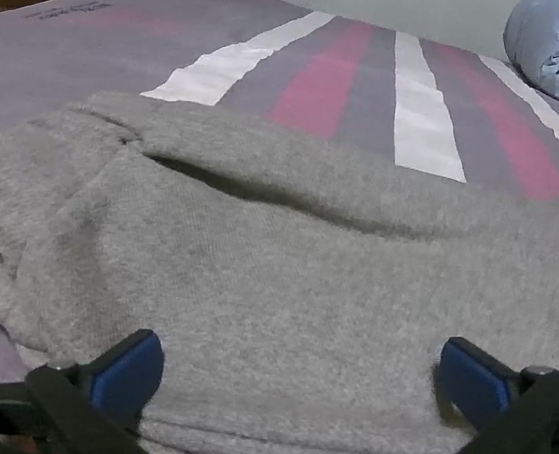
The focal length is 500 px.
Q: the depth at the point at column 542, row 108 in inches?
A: 25.6
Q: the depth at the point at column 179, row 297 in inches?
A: 6.4
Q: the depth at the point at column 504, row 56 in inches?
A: 59.1
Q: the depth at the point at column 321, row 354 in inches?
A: 6.1
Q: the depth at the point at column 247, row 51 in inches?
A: 22.2
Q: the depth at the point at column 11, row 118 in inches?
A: 11.7
